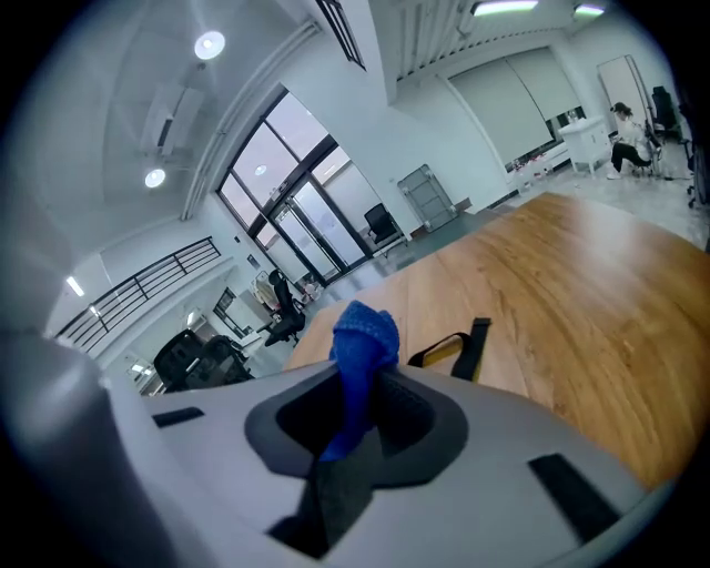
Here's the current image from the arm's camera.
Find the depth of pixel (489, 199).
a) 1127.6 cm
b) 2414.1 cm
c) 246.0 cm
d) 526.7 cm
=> c
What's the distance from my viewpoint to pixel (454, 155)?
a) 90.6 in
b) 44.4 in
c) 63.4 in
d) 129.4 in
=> a
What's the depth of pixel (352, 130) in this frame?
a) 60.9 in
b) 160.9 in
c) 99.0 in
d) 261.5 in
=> c
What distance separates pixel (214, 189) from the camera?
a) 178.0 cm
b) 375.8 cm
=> b
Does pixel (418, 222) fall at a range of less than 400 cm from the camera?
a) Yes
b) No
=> a
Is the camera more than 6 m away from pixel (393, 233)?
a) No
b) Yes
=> a
